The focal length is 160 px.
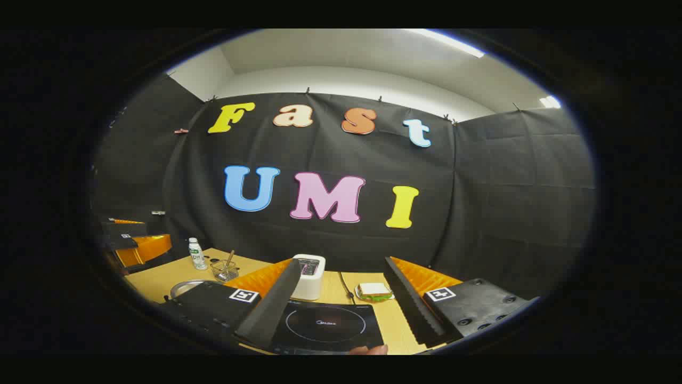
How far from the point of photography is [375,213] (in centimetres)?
86.4

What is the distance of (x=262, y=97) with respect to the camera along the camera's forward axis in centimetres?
73.7

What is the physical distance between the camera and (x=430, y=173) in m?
0.869

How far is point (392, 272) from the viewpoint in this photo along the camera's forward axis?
4.65 inches

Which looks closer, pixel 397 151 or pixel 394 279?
pixel 394 279

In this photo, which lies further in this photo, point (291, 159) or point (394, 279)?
point (291, 159)

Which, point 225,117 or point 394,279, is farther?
point 225,117

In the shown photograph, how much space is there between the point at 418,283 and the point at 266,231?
92.2 centimetres

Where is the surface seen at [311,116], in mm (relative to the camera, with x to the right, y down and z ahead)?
(-180, -618, 830)

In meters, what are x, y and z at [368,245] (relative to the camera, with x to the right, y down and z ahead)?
(0.152, 0.256, 0.875)

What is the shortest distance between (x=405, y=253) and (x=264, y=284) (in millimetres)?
962

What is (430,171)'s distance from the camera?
2.849 feet

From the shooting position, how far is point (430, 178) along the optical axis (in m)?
0.871

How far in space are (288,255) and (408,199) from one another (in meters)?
0.790

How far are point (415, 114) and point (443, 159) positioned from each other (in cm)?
40.3

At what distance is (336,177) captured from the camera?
2.759 ft

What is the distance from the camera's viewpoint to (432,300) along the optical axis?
0.060 meters
